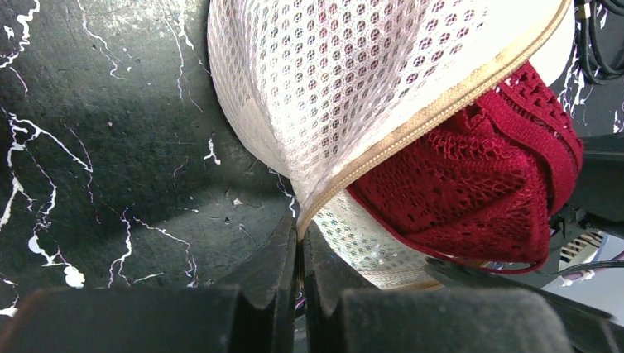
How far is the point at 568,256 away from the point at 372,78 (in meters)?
0.42

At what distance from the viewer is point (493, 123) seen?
0.10 metres

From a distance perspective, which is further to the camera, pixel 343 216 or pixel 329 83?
pixel 343 216

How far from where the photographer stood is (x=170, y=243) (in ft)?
0.69

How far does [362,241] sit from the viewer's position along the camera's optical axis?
0.504 ft

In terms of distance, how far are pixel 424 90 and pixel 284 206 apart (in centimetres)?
16.0

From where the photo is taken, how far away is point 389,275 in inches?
6.20

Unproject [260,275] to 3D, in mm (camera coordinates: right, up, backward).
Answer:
(-12, -24, -85)

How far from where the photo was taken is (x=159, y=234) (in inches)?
8.04

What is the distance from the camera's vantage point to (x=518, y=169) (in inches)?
4.06

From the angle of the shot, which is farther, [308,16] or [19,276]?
[19,276]

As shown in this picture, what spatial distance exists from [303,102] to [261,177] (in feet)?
0.35

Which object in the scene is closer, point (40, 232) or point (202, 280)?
point (40, 232)

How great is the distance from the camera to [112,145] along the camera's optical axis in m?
0.18

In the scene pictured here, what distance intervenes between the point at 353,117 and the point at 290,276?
0.05m

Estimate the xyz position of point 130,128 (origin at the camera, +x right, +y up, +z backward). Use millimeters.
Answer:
(-95, 25, -185)

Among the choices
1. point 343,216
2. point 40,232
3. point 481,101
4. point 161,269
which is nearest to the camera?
point 481,101

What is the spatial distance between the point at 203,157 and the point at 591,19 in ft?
1.15

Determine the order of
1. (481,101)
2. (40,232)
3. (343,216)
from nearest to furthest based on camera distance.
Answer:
(481,101)
(343,216)
(40,232)

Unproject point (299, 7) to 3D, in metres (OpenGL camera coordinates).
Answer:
(-0.004, 0.057, -0.120)

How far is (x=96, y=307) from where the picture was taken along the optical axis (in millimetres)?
32

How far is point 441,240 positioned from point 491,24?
77mm

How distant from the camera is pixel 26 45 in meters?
0.16
